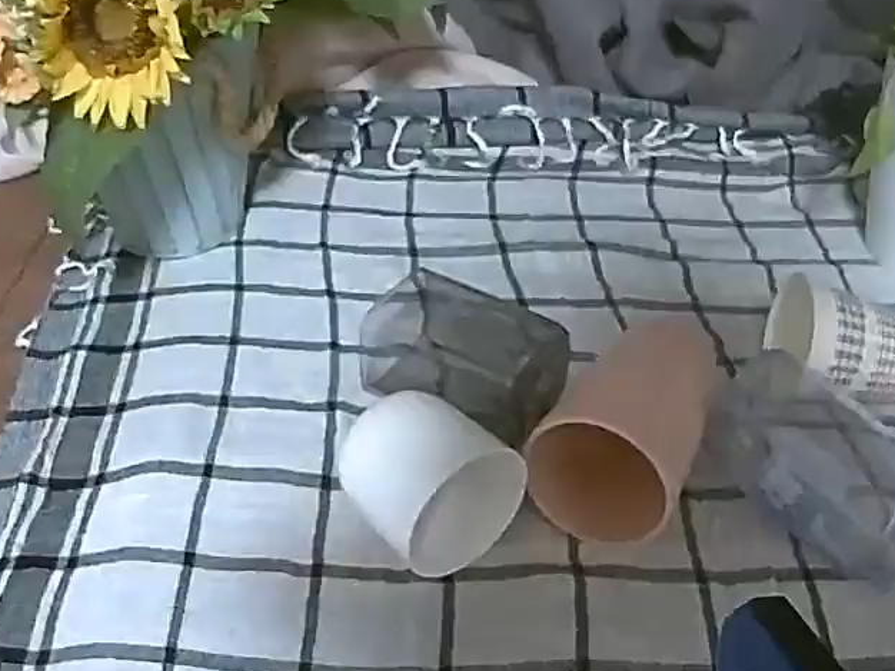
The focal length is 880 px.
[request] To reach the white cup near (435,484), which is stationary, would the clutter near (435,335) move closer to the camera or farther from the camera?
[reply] closer
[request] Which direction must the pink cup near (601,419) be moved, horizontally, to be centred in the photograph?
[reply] left
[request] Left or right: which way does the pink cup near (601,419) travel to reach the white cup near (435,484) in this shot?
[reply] left
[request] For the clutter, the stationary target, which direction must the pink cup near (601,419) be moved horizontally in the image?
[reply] left
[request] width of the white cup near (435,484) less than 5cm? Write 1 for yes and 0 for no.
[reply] 0
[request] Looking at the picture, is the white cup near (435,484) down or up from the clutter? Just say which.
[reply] down
